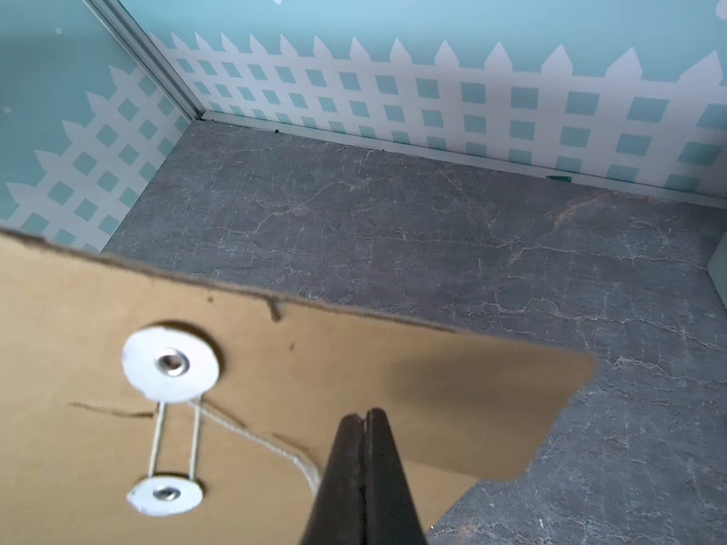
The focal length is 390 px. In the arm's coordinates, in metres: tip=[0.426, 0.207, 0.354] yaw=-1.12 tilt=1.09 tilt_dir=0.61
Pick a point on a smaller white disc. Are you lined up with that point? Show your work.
Smaller white disc: at (166, 495)
Going straight down, the gripper lands at: (465, 496)
Gap right in the picture ~ -0.079 m
Gap up in the picture ~ -0.009 m
Picture right, in the arm's axes = (cos(yaw), sin(yaw)) = (cos(-1.12), sin(-1.12)) = (0.436, -0.900)
Picture up, in the arm's axes = (-sin(yaw), cos(yaw)) = (0.900, 0.436)
Move = gap right * picture right + gap up * picture up = -0.079 * (0.436, -0.900) + (-0.009) * (0.900, 0.436) = (-0.043, 0.067) m
Goal = tip + move = (0.426, 0.207) + (-0.043, 0.067) = (0.383, 0.274) m
Length of the move = sqrt((-0.043)**2 + 0.067**2) = 0.080 m
Lined up (within 0.02 m)? 0.080 >= 0.02, so no
